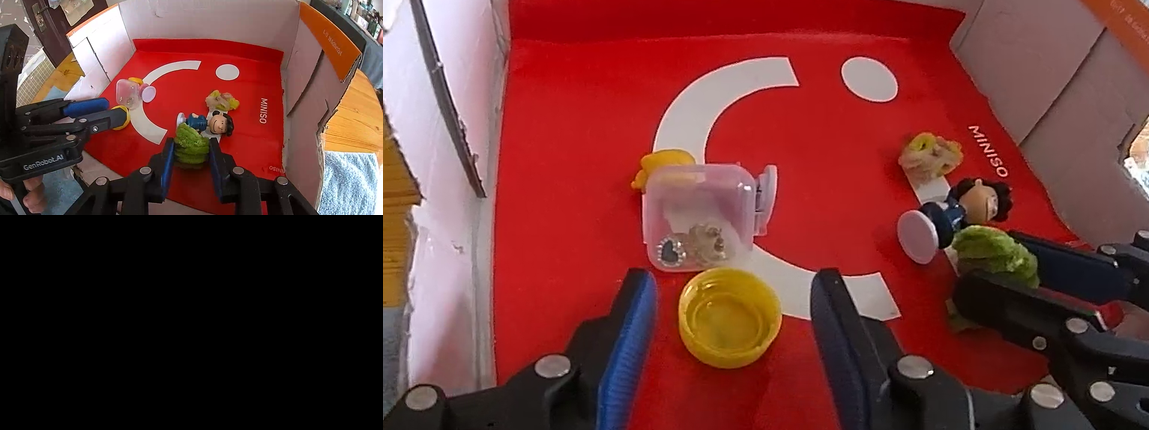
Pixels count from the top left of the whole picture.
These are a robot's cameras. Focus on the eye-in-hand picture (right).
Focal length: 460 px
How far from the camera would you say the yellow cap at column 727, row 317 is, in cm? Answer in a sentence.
Measured from the camera, the yellow cap at column 727, row 317 is 13.8 centimeters away.
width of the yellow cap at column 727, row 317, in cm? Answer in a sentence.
In reality, the yellow cap at column 727, row 317 is 3.1 centimeters wide.
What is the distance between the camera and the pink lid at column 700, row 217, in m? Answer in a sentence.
The camera is separated from the pink lid at column 700, row 217 by 0.143 meters.
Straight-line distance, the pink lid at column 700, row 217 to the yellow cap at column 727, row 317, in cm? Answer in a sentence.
Taking depth into account, the pink lid at column 700, row 217 and the yellow cap at column 727, row 317 are 3.3 centimeters apart.
